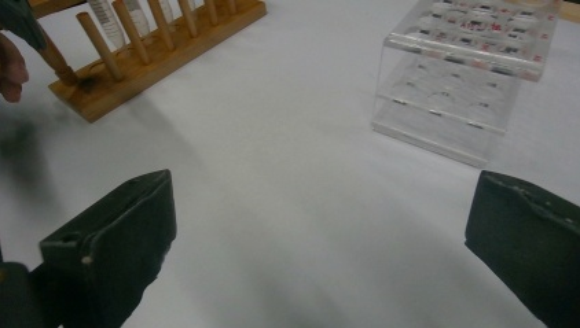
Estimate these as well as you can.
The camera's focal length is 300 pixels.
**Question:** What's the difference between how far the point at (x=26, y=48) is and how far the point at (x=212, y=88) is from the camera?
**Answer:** 3.3 inches

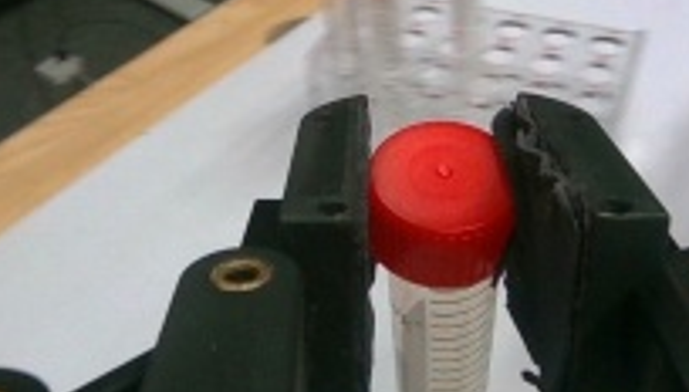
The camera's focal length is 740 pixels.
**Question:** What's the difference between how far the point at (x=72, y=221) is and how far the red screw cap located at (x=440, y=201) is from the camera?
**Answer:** 12.6 inches

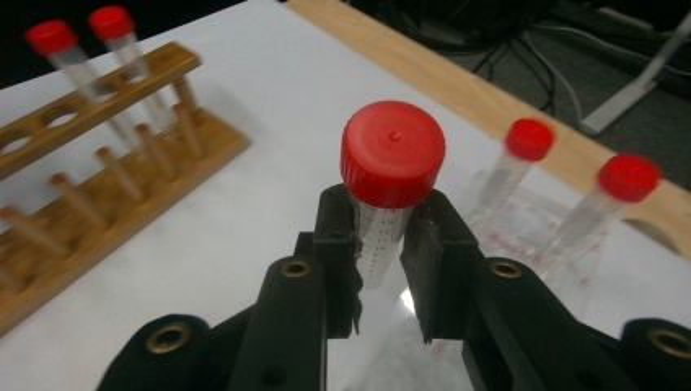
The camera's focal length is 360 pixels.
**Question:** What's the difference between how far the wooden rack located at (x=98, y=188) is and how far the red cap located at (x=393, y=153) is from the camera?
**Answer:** 8.8 inches

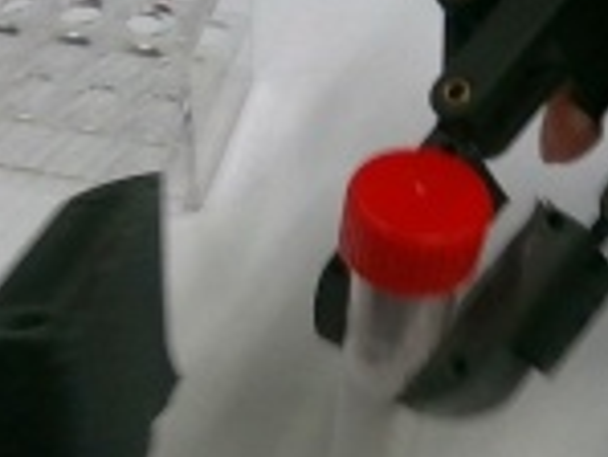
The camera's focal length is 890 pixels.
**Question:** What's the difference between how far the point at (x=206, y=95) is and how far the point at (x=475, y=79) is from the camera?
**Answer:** 6.0 inches

